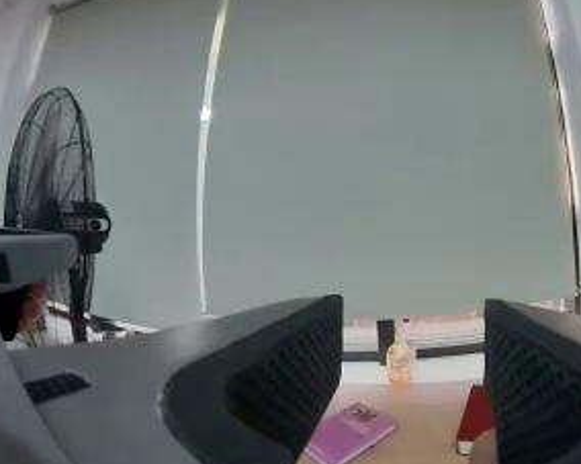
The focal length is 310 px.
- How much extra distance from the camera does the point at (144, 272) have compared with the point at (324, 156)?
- 0.35m
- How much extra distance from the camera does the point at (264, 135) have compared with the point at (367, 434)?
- 0.59m
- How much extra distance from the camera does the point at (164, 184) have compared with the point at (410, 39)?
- 0.44m
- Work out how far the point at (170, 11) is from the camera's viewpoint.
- 1.58m
